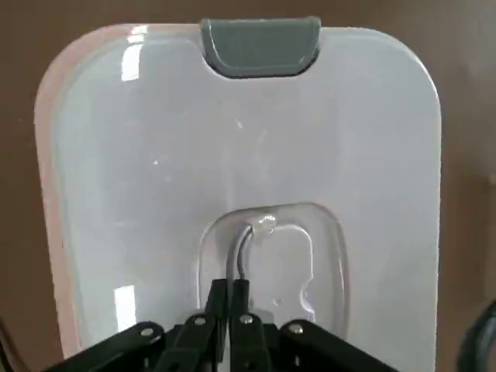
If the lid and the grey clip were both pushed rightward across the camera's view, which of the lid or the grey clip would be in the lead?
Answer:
the grey clip
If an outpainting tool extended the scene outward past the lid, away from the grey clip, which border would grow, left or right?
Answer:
left
